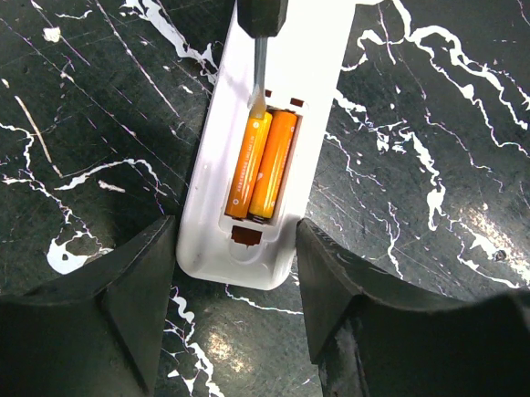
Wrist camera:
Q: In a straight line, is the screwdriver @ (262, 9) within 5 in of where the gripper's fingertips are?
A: Yes
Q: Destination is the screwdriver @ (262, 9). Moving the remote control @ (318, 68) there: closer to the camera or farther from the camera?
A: Closer
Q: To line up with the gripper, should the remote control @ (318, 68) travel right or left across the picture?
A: Left
